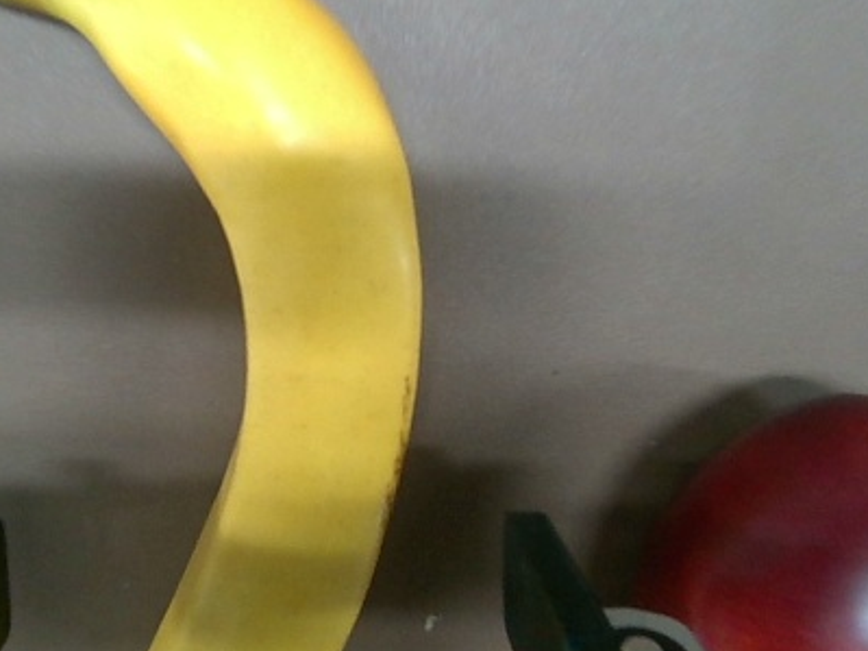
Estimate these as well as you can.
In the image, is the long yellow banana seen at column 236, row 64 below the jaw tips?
no

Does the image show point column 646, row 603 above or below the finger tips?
below

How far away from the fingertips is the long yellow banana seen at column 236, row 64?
91mm

